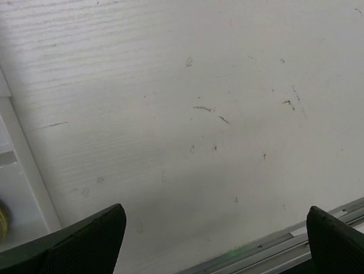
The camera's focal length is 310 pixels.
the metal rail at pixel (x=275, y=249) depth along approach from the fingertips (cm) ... 7.2
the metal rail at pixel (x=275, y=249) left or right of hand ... right
